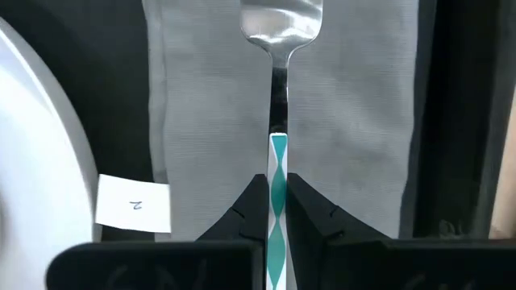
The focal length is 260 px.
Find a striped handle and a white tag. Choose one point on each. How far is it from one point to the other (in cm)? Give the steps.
Striped handle: at (276, 164), depth ~ 11.5 cm
White tag: at (133, 201), depth ~ 13.5 cm
Gap across the image ~ 7.6 cm
Depth gap = 13.5 - 11.5 = 2.0 cm
Straight-line distance = sqrt(gap across the image**2 + depth gap**2) = sqrt(7.6**2 + 2.0**2) = 7.9 cm
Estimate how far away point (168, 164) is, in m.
0.13
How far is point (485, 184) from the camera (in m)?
0.11
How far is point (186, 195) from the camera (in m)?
0.13
